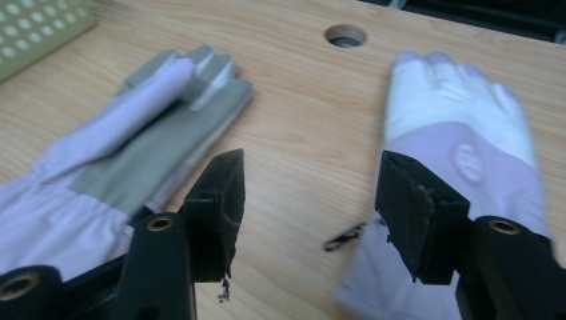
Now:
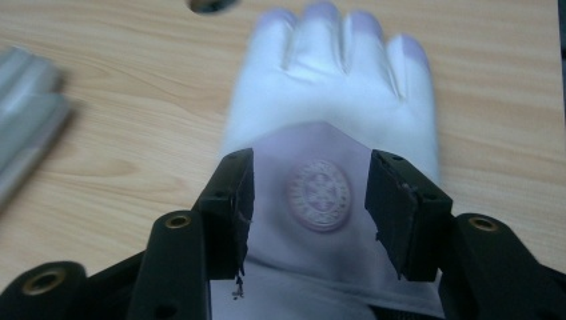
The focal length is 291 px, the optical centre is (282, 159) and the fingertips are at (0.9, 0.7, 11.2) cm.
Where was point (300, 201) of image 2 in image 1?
[460, 163]
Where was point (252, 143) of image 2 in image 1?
[417, 129]
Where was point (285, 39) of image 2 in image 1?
[424, 72]
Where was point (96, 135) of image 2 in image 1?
[270, 114]
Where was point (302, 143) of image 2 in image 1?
[454, 132]
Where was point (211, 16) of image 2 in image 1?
[344, 49]
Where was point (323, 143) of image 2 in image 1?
[466, 134]
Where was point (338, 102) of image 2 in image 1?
[472, 113]
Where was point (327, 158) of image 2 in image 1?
[471, 143]
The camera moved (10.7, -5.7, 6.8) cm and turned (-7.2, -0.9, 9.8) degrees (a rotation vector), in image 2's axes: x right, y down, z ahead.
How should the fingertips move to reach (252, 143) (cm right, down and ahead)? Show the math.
Match in image 1: (417, 129)
Lens distortion: small
With the camera's turn undone = (417, 129) rotated by (7.2, 0.9, -9.8) degrees = (416, 67)
Parallax in x = 416 - 252 = 164 px
Pixels from centre = 416 - 282 = 134 px
Depth = (focal length * move right - pixels from centre * move ahead) / parallax = (291 * 10.7 - 134 * 6.8) / 164 = (3113.7 - 911.2) / 164 = 2202.5 / 164 = 13.4 cm
Right of the camera = (x - centre x) * depth / focal length = (252 - 282) * 13.4 / 291 = -1.4 cm
Down from the camera = (y - centre y) * depth / focal length = (143 - 159) * 13.4 / 291 = -0.7 cm
From the fingertips = (right, down, depth) - fingertips = (-1.4, -0.7, 13.4) - (0.9, 0.7, 11.2) = (-2.3, -1.4, 2.2) cm
Between the fingers? no
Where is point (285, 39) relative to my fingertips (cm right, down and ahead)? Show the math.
Match in image 1: (424, 72)
Lens distortion: small
With the camera's turn undone = (424, 72) rotated by (7.2, 0.9, -9.8) degrees = (416, 4)
Parallax in x = 416 - 285 = 131 px
Pixels from centre = 416 - 282 = 134 px
Depth = (focal length * move right - pixels from centre * move ahead) / parallax = (291 * 10.7 - 134 * 6.8) / 131 = (3113.7 - 911.2) / 131 = 2202.5 / 131 = 16.8 cm
Right of the camera = (x - centre x) * depth / focal length = (285 - 282) * 16.8 / 291 = 0.2 cm
Down from the camera = (y - centre y) * depth / focal length = (39 - 159) * 16.8 / 291 = -6.9 cm
From the fingertips = (right, down, depth) - fingertips = (0.2, -6.9, 16.8) - (0.9, 0.7, 11.2) = (-0.7, -7.6, 5.6) cm
Between the fingers? no
